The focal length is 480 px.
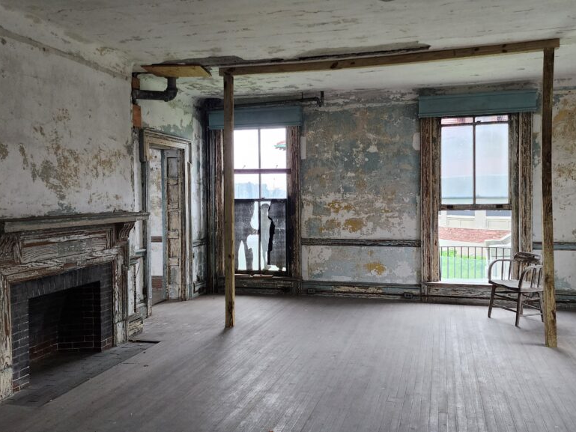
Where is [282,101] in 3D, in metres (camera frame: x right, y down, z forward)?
(-0.08, -1.75, 7.36)

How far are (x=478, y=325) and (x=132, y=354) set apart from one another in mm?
3843

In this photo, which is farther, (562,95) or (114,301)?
(562,95)

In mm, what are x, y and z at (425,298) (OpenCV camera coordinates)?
(2002, 1195, 6887)

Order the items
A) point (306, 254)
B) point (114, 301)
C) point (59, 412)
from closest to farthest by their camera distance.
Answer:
1. point (59, 412)
2. point (114, 301)
3. point (306, 254)

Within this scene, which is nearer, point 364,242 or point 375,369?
point 375,369

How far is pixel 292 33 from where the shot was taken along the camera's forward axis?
445 centimetres

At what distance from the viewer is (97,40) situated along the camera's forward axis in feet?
15.2

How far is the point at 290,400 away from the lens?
3.62 meters

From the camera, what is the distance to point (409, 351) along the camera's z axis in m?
4.69

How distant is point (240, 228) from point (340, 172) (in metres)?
1.90

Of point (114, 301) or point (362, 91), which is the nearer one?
point (114, 301)

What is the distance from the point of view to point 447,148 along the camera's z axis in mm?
6808

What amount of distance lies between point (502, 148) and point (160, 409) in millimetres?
5482

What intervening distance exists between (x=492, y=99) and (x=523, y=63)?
2.95 ft

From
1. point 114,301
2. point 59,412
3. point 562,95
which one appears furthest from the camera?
point 562,95

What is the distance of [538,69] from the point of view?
19.0 ft

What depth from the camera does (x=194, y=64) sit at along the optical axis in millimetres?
5518

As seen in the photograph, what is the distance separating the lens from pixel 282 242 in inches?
301

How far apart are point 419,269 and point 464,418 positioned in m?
3.86

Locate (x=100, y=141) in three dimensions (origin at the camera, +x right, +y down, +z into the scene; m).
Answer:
(-1.86, -0.74, 4.87)

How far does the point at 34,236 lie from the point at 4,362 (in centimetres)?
99

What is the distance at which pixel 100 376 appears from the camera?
424 centimetres
